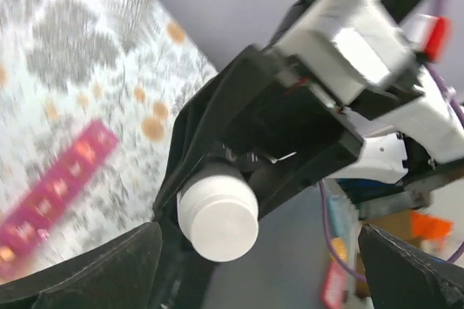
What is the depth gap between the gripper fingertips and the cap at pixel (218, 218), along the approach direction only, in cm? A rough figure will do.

Around 3 cm forward.

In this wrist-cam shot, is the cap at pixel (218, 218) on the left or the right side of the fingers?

Left.

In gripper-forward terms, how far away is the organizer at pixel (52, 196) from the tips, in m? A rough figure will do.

0.14 m or so.

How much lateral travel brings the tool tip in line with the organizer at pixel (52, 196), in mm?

It's 221 mm left.

